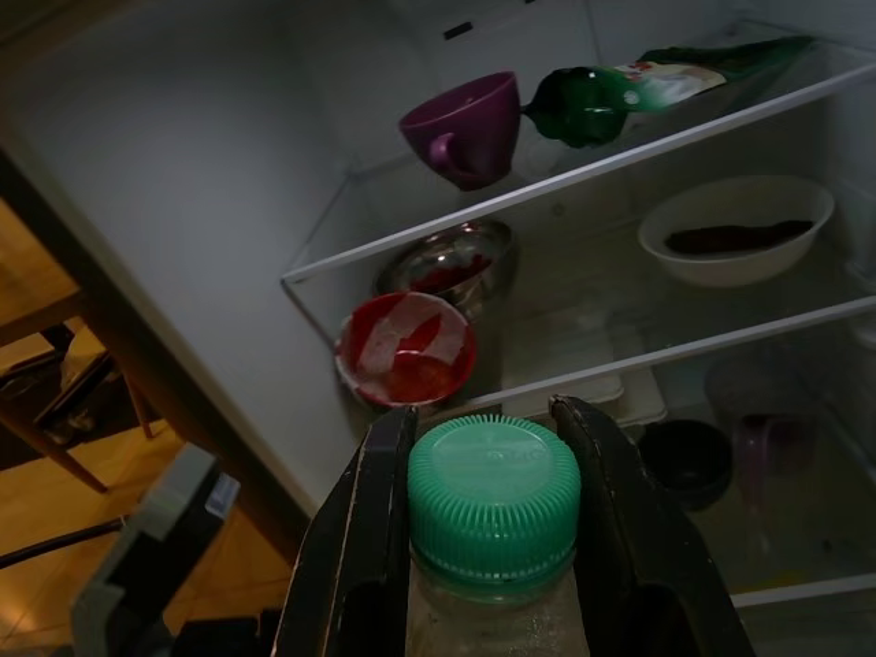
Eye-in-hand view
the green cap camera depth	8.0 cm.
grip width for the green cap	2.4 cm.
